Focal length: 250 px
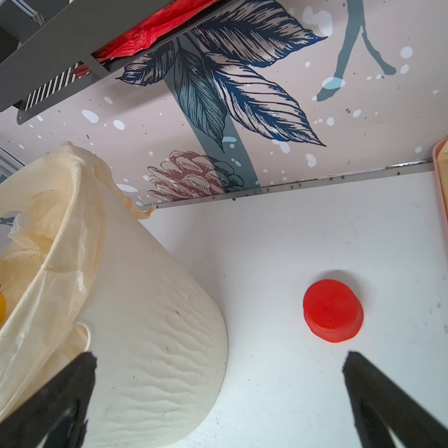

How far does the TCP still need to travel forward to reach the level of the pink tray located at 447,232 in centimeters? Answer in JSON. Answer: {"value_cm": 22.2}
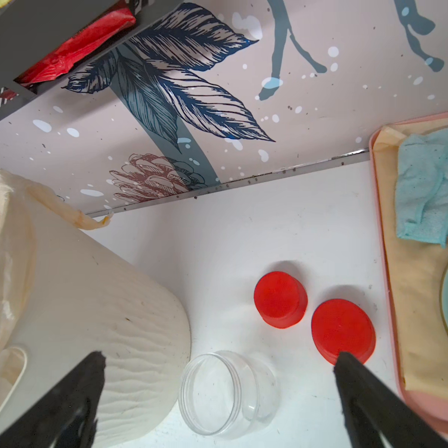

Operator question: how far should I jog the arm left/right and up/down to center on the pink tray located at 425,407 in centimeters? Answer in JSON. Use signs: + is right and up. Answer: {"right_cm": 20.6, "up_cm": -17.9}
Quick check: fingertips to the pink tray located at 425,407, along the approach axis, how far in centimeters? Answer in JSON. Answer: {"value_cm": 8.6}
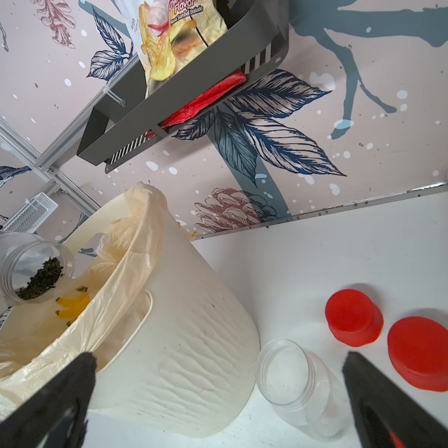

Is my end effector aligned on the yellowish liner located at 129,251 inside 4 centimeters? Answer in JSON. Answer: {"value": false}
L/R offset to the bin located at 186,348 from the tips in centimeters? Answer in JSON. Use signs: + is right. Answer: {"right_cm": -3.7}
